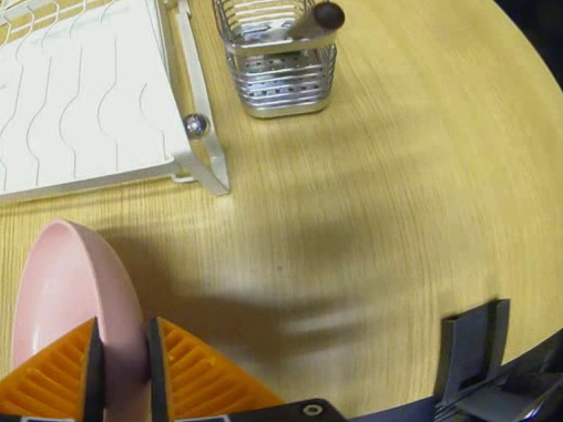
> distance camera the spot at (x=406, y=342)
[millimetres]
Its depth is about 234 mm.
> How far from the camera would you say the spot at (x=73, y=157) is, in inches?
Roughly 10.9 in from the viewpoint.
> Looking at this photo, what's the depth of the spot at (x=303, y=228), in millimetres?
Its depth is about 259 mm.
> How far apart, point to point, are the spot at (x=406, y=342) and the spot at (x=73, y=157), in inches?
About 12.8 in apart.
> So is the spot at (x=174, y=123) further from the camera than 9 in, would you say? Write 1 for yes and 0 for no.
0
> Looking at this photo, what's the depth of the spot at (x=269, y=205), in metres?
It's roughly 0.265 m from the lens.
